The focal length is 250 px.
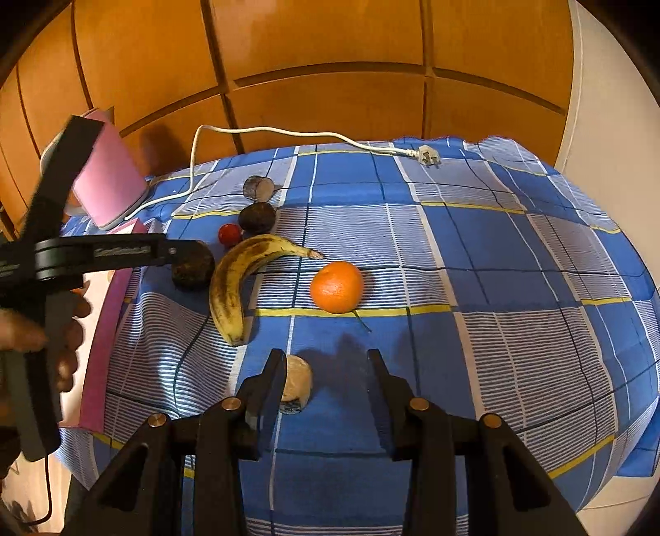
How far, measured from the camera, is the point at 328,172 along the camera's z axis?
35.2cm

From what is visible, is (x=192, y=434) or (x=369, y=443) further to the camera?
(x=369, y=443)

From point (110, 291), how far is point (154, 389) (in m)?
0.131

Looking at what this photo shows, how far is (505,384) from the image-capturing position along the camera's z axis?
14.3cm

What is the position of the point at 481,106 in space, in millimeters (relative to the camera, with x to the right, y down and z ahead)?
(318, -370, 340)

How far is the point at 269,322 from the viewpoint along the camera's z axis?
203 mm

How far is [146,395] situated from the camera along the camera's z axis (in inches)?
6.29

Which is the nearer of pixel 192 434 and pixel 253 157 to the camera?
pixel 192 434

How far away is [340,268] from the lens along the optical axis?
7.45 inches

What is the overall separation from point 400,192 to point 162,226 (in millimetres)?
345

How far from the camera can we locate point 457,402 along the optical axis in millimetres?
143

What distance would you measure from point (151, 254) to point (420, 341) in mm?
195

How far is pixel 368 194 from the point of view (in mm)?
307

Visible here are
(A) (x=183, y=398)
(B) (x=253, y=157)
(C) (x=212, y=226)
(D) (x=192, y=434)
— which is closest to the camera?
(D) (x=192, y=434)

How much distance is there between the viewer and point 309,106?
391mm

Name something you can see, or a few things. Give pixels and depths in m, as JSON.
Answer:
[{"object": "banana", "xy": [236, 283], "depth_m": 0.207}]

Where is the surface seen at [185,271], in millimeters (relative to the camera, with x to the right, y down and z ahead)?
(-136, -16, 221)

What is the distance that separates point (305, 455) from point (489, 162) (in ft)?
1.695
